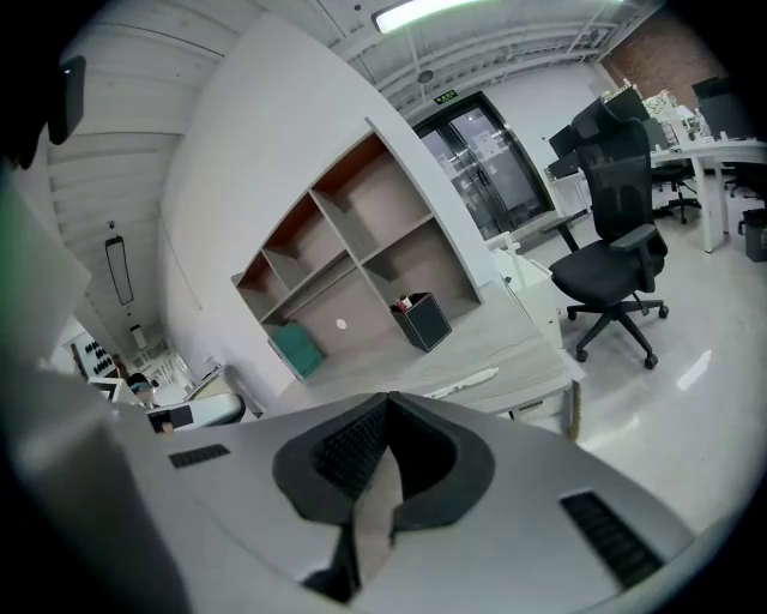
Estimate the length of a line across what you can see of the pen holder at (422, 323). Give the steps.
Physical size ≈ 13.6 cm
Edges: (406, 296), (438, 343)
Size in the image = √((438 - 406)² + (343 - 296)²) = 57 px
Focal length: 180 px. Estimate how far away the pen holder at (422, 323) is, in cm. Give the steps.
Distance from the camera = focal length × physical size / size in the image = 180 × 13.6 / 57 = 42.9 cm
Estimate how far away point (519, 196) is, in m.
2.44
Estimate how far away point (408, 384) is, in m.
0.36
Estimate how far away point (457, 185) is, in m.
2.66
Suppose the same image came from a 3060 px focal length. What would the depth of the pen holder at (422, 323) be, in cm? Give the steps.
Distance from the camera = focal length × physical size / size in the image = 3060 × 13.6 / 57 = 730.1 cm
